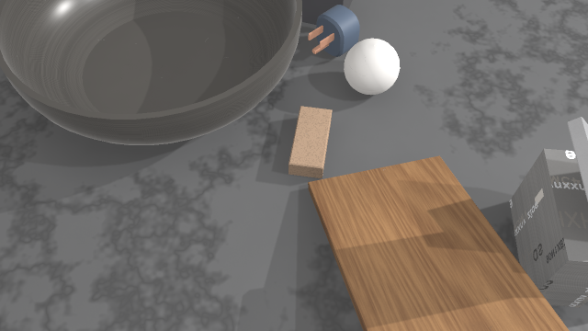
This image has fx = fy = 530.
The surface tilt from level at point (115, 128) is 87°.
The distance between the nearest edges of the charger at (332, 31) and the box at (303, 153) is 57 millimeters.
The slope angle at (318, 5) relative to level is 90°.
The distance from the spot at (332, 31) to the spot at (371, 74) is 59 millimeters.
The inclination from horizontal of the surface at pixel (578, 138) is 45°.
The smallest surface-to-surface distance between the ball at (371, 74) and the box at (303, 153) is 28 millimeters.
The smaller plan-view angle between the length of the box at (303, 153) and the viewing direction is 8°.
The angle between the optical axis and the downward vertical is 35°.
